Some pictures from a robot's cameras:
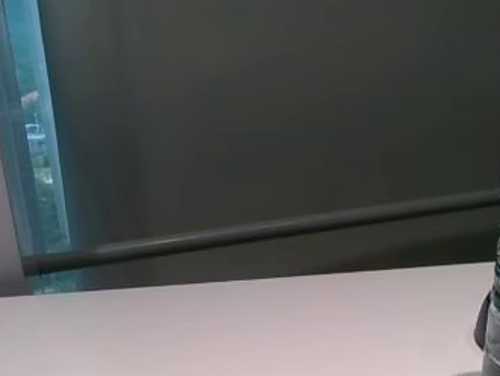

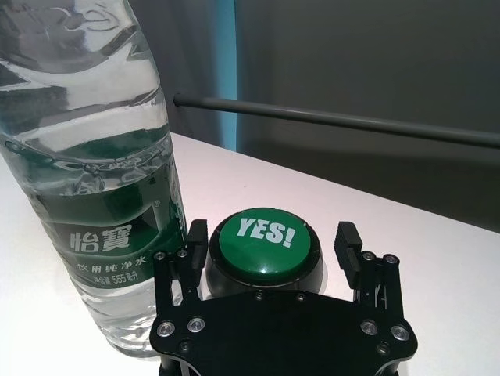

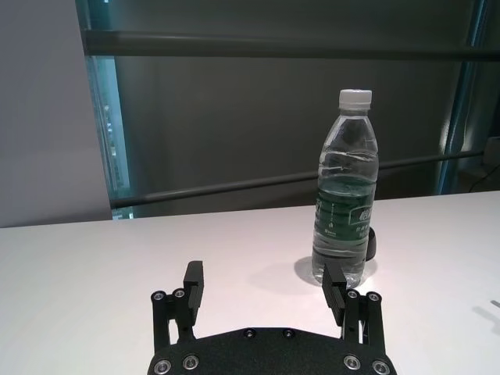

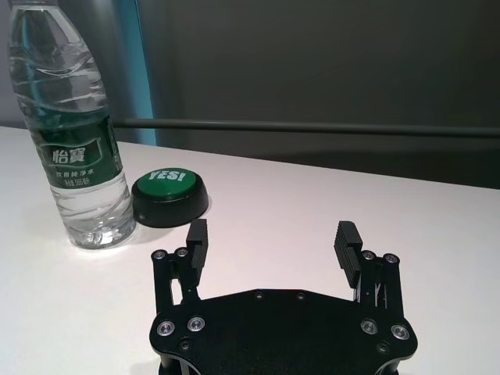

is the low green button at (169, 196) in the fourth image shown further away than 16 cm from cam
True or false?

True

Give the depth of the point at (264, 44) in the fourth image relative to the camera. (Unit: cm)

82.1

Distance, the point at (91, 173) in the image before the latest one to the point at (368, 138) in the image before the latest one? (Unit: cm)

45.9

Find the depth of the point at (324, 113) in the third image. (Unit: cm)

105.0

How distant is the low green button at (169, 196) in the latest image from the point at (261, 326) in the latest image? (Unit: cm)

23.5

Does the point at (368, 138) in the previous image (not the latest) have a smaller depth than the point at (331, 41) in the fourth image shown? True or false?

True

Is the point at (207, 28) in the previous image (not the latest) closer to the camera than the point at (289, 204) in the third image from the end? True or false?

False

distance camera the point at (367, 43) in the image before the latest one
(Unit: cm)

81.3

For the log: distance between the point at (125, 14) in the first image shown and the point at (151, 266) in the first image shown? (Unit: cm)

38.1

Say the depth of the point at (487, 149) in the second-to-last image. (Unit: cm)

107.0

